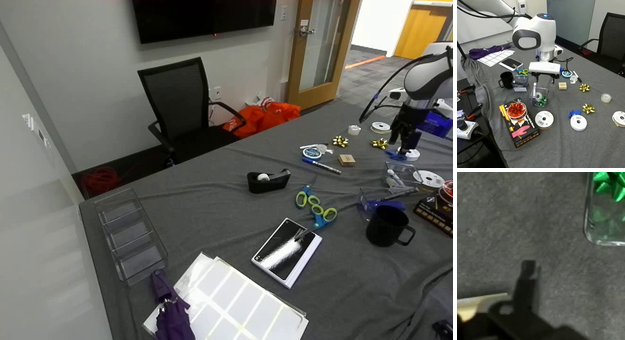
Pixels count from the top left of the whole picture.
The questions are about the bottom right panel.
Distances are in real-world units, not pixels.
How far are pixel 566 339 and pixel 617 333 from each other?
0.259 meters

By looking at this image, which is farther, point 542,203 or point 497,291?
point 497,291

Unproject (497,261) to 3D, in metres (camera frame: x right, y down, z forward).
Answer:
(-0.036, 0.004, 0.315)

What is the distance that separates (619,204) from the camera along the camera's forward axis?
291mm

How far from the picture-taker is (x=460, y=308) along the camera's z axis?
0.313 metres

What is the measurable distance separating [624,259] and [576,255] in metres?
0.042

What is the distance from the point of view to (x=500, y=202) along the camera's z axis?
29.4 centimetres

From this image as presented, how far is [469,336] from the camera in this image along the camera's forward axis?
0.114m

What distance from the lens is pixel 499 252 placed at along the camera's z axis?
0.312 meters

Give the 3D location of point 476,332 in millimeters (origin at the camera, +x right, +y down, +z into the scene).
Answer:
(-19, 23, 116)

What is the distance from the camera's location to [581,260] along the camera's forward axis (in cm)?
31.2

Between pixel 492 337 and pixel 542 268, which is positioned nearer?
pixel 492 337

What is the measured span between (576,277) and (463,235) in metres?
0.101

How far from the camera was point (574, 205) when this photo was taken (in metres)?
0.293

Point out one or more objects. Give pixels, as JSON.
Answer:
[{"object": "clear container", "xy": [590, 203]}, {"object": "wooden block", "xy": [473, 306]}]

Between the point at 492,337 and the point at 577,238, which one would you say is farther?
the point at 577,238

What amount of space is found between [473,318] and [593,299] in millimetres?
216

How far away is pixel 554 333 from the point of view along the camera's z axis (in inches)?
3.81
